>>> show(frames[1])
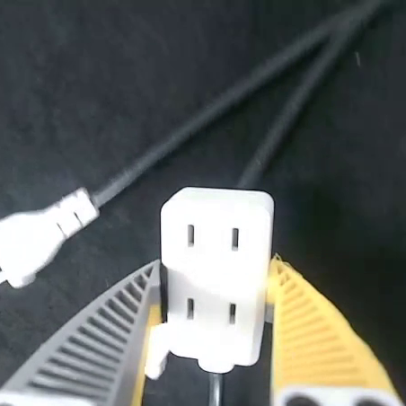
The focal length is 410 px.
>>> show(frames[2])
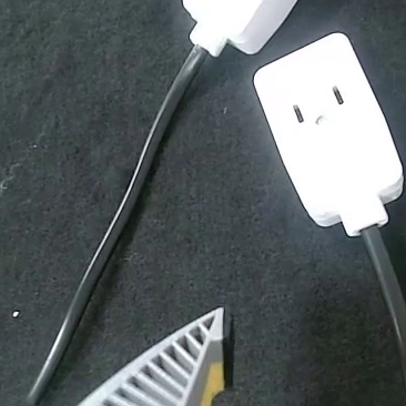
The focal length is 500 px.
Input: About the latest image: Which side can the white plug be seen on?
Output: right
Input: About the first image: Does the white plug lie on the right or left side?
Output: left
